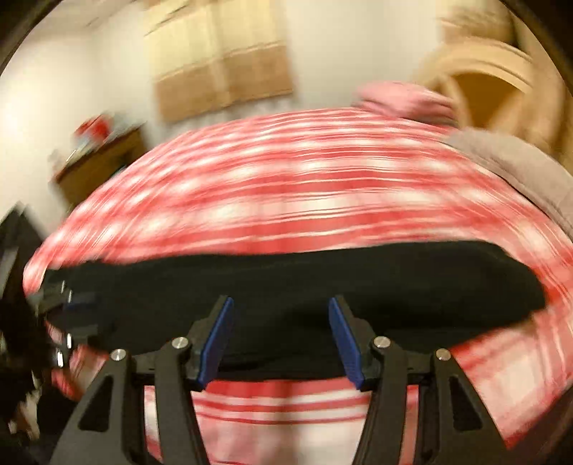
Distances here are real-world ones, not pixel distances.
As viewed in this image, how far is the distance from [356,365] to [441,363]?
0.033 metres

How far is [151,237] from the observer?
1.209 ft

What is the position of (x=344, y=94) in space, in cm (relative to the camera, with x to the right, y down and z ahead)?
(66.6, -151.2, 177.1)

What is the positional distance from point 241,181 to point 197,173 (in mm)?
194

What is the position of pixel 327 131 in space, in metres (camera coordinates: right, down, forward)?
(0.177, -0.413, 0.716)

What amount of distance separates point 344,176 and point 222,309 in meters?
0.396

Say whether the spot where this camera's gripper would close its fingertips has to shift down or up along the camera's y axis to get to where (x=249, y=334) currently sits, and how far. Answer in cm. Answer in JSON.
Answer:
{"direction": "down", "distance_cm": 4.5}

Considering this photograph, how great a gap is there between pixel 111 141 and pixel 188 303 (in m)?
2.394

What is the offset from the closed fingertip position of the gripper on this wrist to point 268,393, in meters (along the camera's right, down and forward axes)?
(-0.009, 0.083, 0.016)

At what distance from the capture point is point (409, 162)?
444mm

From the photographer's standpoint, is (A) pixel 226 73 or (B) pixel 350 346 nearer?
(B) pixel 350 346

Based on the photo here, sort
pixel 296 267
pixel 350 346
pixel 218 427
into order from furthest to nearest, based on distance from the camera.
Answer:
pixel 296 267
pixel 218 427
pixel 350 346

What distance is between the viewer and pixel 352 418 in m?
0.114

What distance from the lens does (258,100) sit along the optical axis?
6.251 ft

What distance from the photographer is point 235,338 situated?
0.184 meters

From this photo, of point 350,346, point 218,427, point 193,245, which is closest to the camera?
point 350,346

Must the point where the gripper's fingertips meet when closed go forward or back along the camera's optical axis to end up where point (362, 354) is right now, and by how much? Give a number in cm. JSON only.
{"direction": "back", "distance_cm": 6.2}

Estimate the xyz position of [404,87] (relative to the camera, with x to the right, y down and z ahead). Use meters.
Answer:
(0.675, -0.844, 0.810)

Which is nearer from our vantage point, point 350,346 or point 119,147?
point 350,346

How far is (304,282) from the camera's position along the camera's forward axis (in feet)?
0.696

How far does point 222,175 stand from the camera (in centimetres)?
51.9

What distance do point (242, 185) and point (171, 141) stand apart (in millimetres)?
1093

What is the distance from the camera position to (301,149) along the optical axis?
22.83 inches

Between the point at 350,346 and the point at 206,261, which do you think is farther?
the point at 206,261

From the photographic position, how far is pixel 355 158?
486 mm

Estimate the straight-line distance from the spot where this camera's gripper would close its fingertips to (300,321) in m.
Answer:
0.066

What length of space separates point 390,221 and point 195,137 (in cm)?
115.6
